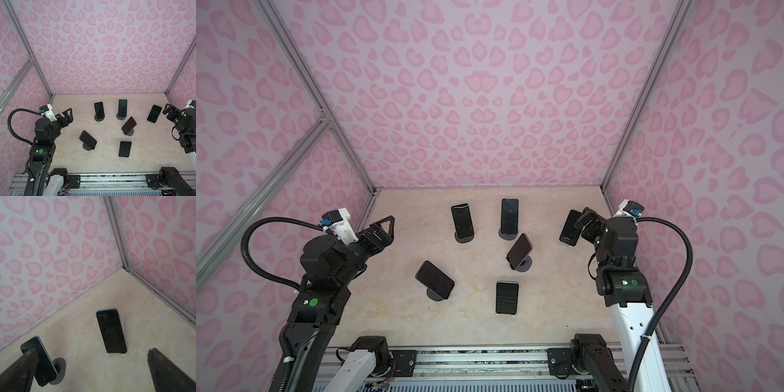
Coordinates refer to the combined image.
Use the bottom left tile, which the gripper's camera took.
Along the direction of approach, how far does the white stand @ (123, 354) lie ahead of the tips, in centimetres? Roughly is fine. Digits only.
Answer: 19
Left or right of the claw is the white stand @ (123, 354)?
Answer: right
